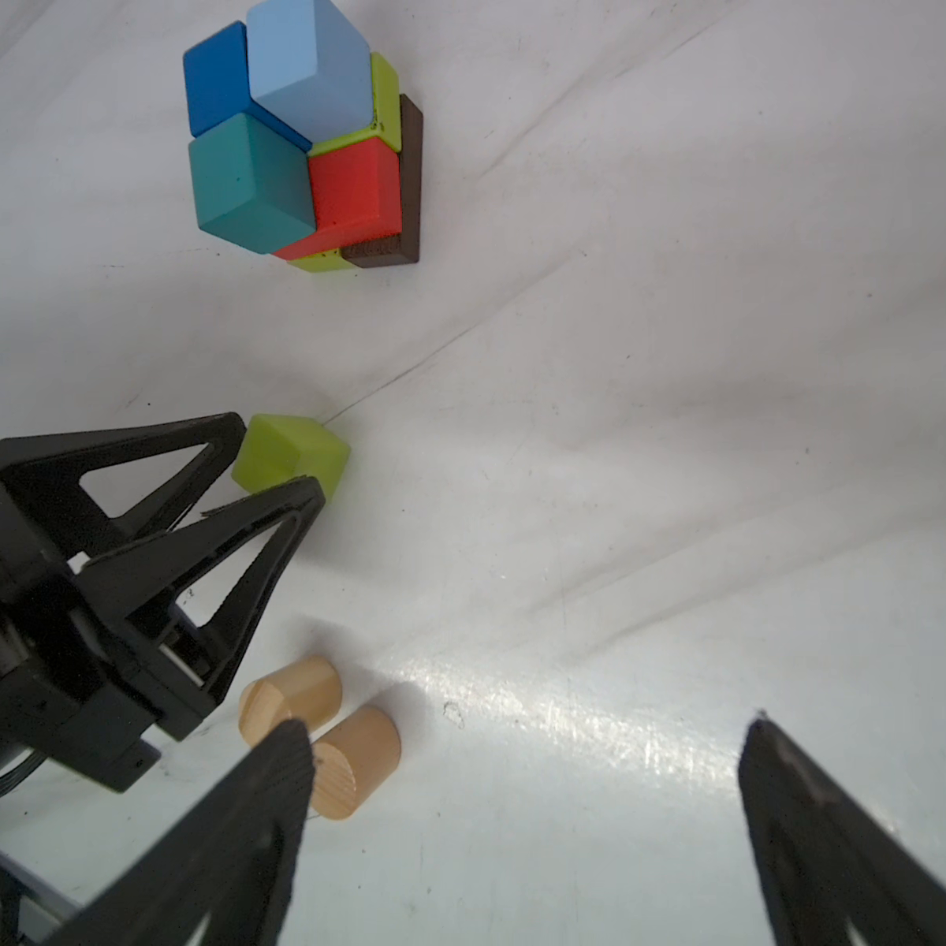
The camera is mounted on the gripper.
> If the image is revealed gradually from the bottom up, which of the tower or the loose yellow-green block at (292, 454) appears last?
the tower
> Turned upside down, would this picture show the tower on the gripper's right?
yes
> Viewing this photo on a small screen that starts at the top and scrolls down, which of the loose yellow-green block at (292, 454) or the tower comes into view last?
the loose yellow-green block
